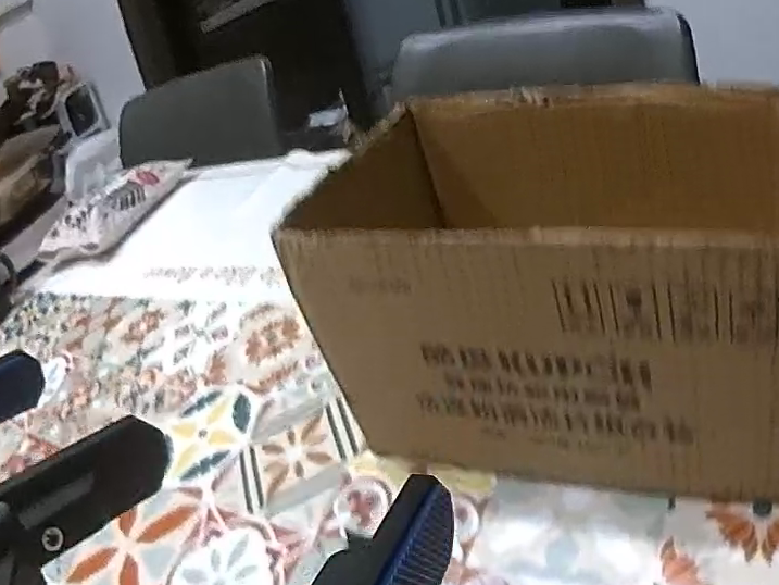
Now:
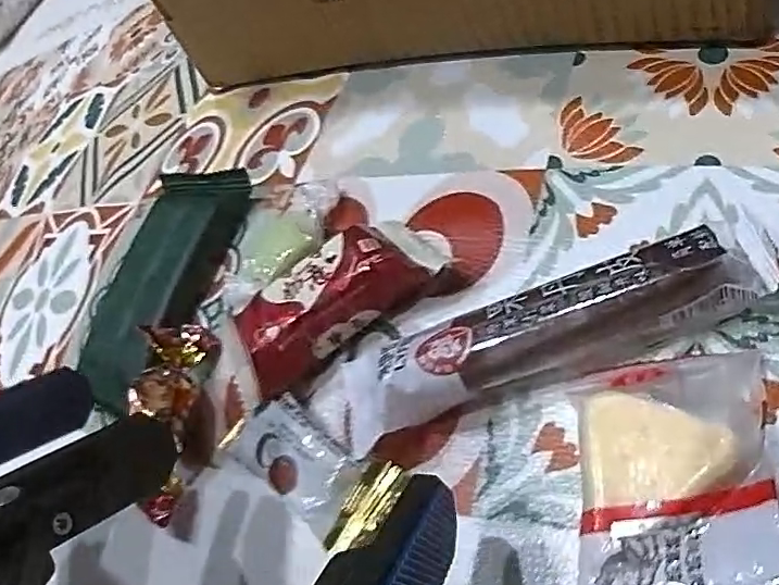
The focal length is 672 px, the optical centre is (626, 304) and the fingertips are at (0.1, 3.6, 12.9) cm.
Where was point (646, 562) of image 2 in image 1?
out of view
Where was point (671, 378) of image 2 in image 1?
out of view
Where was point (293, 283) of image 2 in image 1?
out of view
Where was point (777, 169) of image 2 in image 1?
out of view
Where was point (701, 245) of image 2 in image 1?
out of view
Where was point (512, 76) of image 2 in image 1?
[624, 513]
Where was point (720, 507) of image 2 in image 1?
out of view
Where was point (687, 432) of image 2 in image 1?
out of view
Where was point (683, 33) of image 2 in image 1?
[744, 494]
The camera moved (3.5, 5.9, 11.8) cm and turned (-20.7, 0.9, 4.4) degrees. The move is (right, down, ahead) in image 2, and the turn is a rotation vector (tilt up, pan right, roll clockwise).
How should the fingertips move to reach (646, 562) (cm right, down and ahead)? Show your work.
Match in image 1: out of view, so can't triangulate
Depth ≈ 11.9 cm
Right of the camera ≈ 0.4 cm
Down from the camera ≈ 4.8 cm
Offset = (right, down, depth) - fingertips = (0.4, 4.8, 11.9) - (0.1, 3.6, 12.9) = (0.3, 1.2, -1.0) cm
Between the fingers? yes
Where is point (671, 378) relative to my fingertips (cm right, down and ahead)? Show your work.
Match in image 1: out of view, so can't triangulate
Depth ≈ 14.1 cm
Right of the camera = (x - centre x) × depth / focal length = (671 - 626) × 14.1 / 672 = 0.9 cm
Down from the camera = (y - centre y) × depth / focal length = (378 - 304) × 14.1 / 672 = 1.6 cm
Offset = (right, down, depth) - fingertips = (0.9, 1.6, 14.1) - (0.1, 3.6, 12.9) = (0.8, -2.0, 1.2) cm
Between the fingers? no
